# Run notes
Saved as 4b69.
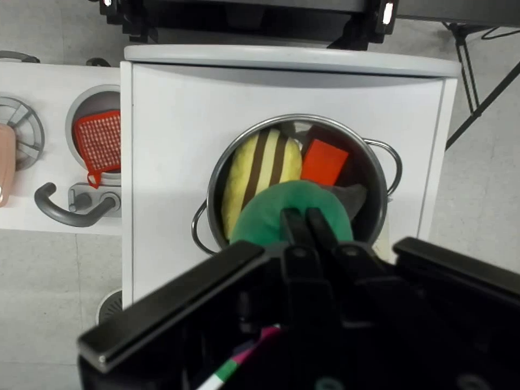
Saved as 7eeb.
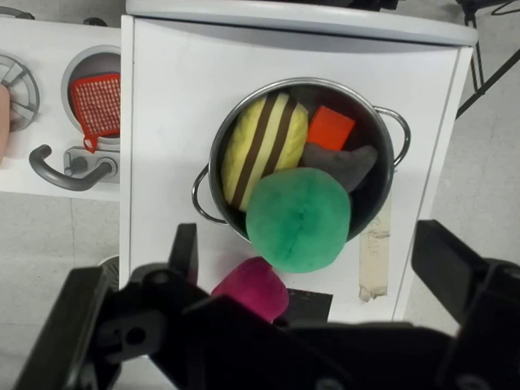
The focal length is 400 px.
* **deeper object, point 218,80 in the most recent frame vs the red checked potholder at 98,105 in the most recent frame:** the red checked potholder at 98,105 in the most recent frame
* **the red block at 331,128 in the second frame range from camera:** 0.294m
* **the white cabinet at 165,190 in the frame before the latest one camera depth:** 0.324m
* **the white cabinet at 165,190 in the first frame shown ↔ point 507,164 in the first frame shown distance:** 1.144m
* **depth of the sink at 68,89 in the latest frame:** 0.655m
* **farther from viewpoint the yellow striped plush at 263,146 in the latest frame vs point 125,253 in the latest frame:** point 125,253 in the latest frame
